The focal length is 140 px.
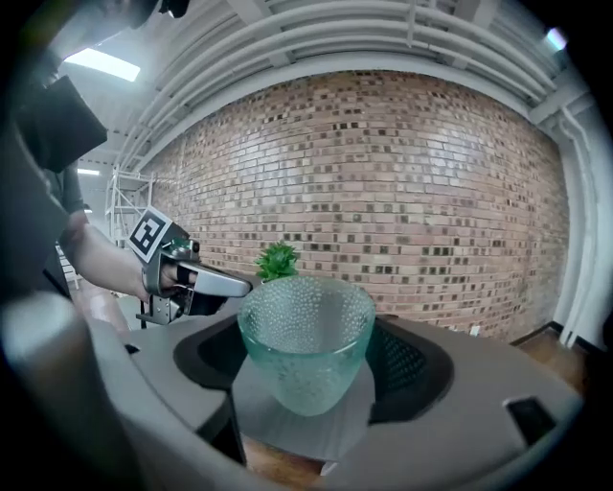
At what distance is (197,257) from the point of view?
225 millimetres

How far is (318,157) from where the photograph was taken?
82.9 centimetres

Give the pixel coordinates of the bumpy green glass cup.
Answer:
(305, 331)

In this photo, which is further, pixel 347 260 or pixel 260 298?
pixel 347 260

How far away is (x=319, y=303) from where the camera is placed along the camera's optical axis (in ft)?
0.31

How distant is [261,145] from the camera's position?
0.93 meters

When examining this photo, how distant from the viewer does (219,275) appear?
0.572 ft

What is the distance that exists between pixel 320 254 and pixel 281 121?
999 millimetres

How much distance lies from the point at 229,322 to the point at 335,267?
834 millimetres

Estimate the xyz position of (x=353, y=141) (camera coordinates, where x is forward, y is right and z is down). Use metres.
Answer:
(0.761, 0.287, -0.617)

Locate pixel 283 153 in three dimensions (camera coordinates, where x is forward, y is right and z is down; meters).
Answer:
(0.887, -0.157, -0.597)

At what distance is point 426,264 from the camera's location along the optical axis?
2.335 feet

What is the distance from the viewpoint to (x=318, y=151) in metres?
0.82

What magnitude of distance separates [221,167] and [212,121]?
0.65 metres

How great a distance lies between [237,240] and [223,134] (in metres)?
0.98

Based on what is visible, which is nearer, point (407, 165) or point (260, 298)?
point (260, 298)

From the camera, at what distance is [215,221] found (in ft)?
3.61

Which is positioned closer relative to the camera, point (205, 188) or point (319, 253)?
point (319, 253)
